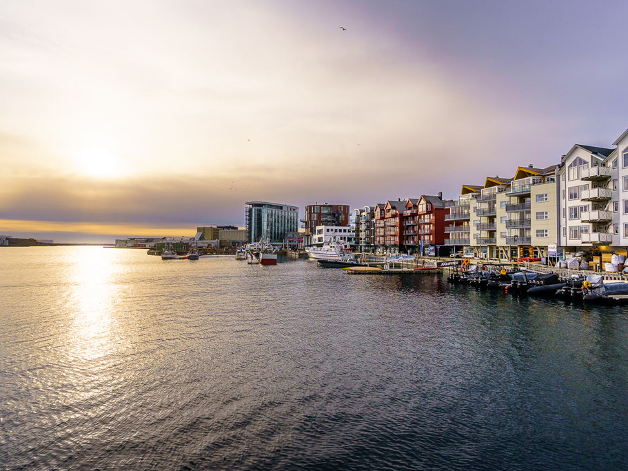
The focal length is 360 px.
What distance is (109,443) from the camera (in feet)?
53.5

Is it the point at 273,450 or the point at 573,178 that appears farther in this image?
the point at 573,178

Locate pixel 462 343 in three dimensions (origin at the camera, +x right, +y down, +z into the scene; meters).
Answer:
(12.30, 8.99, 29.38)

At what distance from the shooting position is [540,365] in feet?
79.6

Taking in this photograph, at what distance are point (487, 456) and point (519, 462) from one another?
1154 mm

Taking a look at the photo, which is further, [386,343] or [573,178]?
[573,178]

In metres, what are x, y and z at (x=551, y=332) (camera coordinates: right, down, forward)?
(21.61, 8.85, 31.93)

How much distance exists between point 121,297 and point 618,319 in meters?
68.5

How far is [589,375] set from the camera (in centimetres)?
2202

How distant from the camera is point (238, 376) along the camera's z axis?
76.8 feet

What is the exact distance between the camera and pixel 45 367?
86.5 feet

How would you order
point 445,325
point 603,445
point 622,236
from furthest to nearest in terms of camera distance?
point 622,236 > point 445,325 > point 603,445

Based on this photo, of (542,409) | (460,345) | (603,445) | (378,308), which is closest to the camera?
(603,445)

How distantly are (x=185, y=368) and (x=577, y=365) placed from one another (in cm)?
2680

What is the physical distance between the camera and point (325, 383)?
2198cm

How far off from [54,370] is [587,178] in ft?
257

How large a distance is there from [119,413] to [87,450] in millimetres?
3184

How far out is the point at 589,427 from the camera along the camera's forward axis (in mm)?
16252

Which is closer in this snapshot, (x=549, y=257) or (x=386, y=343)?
(x=386, y=343)

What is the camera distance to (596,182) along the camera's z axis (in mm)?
63162

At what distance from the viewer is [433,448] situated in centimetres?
1509

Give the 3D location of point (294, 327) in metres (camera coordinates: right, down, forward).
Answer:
(-1.98, 9.32, 36.27)

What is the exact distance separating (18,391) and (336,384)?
19.0m
